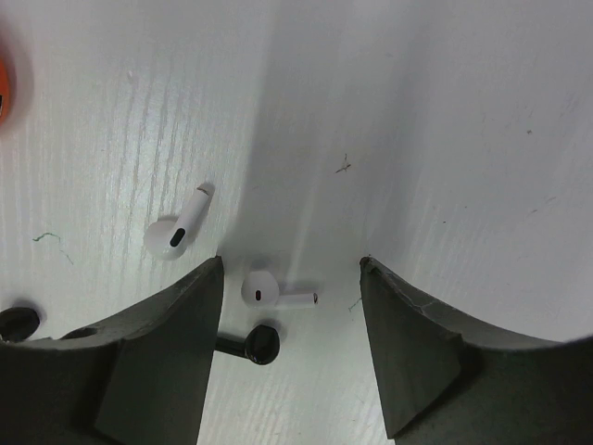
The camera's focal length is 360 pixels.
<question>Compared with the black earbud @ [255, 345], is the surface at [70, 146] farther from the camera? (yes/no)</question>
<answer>no</answer>
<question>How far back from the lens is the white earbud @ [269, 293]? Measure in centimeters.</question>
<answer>about 14.8cm</answer>
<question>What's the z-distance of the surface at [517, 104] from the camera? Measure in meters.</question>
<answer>about 0.132m</answer>
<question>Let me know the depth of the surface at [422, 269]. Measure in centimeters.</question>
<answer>about 15.4cm</answer>
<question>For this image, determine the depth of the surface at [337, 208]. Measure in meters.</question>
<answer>about 0.145m</answer>
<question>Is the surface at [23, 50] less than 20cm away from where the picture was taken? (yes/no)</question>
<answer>yes</answer>
